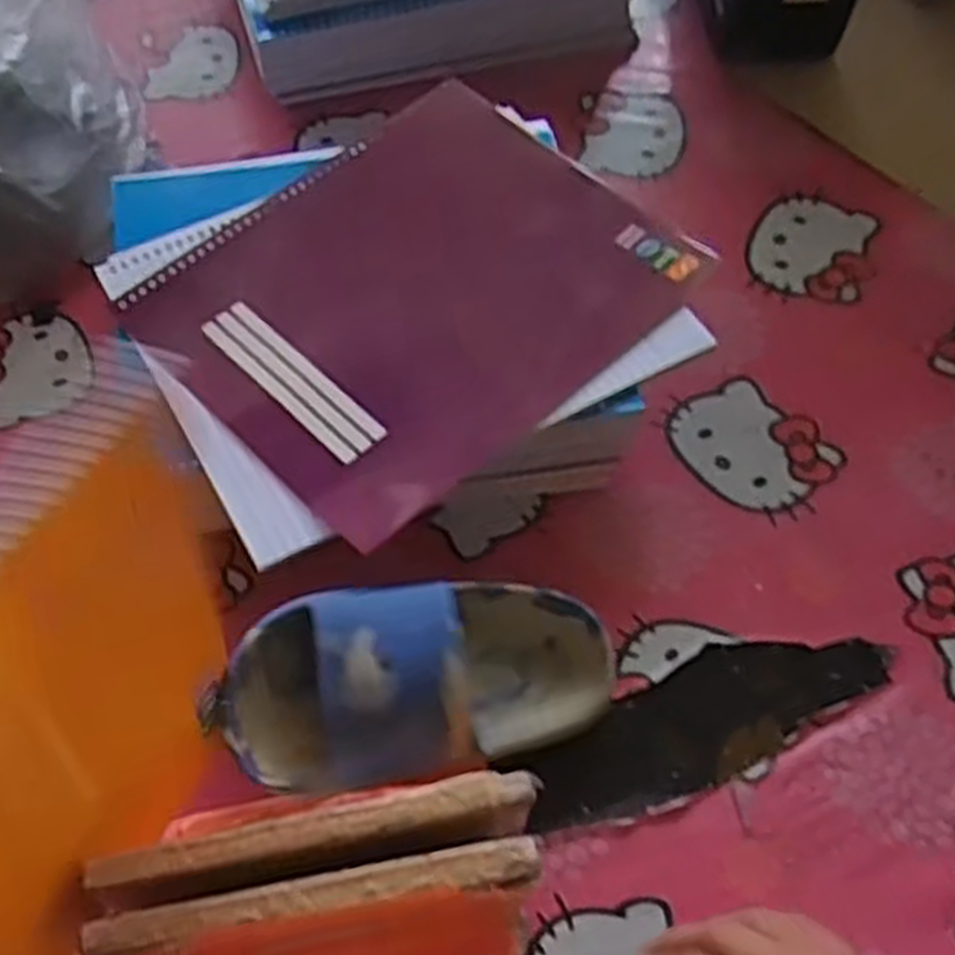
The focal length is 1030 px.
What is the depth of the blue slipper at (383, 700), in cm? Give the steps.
Edge pixels: (202, 714), (610, 643)
Real size across the view ~ 17.7 cm
Size in the image = sqrt((610 - 202)**2 + (714 - 643)**2) = 414 px
Depth = focal length * real size / size in the image = 1030 * 17.7 / 414 = 44.0 cm
